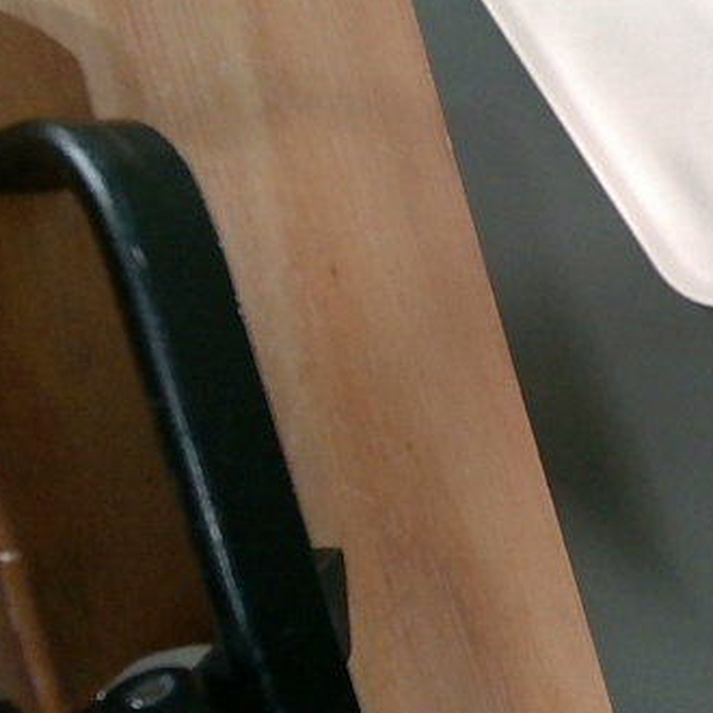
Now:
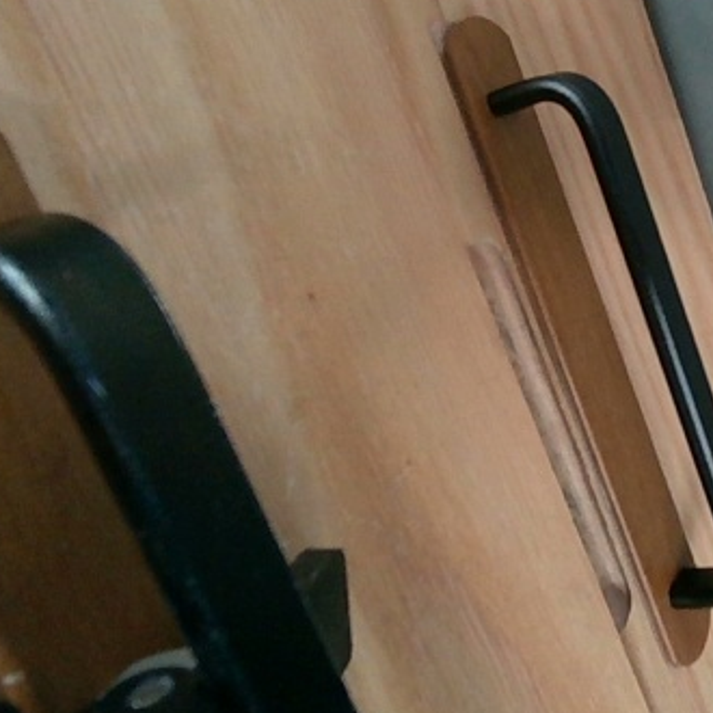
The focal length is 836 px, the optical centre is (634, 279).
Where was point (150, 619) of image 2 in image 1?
moved
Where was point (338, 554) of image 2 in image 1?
on the gripper
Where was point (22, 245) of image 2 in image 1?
on the gripper
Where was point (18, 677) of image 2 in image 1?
on the gripper
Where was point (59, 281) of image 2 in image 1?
on the gripper
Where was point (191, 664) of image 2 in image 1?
on the gripper
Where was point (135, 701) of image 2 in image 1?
on the gripper
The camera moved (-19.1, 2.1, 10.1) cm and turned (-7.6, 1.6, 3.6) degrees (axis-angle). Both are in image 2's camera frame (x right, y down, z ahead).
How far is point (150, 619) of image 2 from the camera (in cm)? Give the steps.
Match in image 1: it moved, so can't triangulate
Depth by eye ~ 12.0 cm
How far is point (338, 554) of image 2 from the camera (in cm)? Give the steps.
Match in image 1: it moves with the camera, so can't triangulate
Depth by eye ~ 13.8 cm
